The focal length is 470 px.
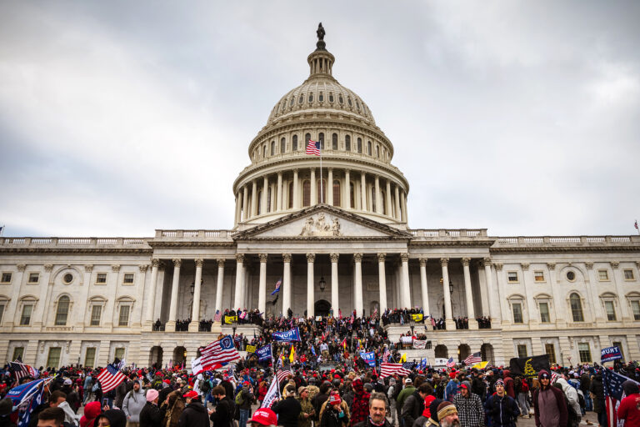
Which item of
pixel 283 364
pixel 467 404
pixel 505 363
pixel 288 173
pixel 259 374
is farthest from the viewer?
pixel 288 173

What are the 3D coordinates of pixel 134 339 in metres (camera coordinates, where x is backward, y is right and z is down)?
(-47.56, -18.66, 12.71)

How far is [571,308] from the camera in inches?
1956

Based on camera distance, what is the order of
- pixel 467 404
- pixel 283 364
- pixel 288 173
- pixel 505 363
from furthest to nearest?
1. pixel 288 173
2. pixel 505 363
3. pixel 283 364
4. pixel 467 404

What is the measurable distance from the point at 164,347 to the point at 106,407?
120 ft

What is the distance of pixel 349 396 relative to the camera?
13539 mm

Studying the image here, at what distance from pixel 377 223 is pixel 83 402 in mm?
29741

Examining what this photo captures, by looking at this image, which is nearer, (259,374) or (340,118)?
(259,374)

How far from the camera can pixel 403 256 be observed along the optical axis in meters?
46.4

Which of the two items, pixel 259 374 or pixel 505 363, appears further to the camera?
pixel 505 363

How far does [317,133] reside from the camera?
67375 mm

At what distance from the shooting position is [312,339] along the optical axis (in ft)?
117

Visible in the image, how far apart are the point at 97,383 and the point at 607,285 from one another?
164 feet

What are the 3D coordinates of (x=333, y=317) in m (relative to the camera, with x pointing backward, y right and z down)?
(-39.91, 1.16, 8.76)

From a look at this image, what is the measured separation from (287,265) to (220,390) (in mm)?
36040

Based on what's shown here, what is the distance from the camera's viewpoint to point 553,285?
165 feet

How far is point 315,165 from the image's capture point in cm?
6206

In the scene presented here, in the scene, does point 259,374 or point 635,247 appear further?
point 635,247

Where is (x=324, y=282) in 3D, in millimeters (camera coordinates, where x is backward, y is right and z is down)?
(-48812, 473, 7100)

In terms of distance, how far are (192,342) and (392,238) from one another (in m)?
21.3

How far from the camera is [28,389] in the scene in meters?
10.6

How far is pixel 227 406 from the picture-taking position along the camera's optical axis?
9.48 m

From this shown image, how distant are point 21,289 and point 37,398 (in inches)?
1827
